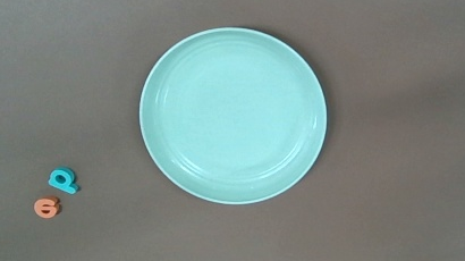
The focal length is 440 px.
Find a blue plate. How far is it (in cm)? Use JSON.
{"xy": [234, 103], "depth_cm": 48.2}
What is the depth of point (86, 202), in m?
0.518
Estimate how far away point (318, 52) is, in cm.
47.0
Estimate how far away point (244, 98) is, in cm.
48.0
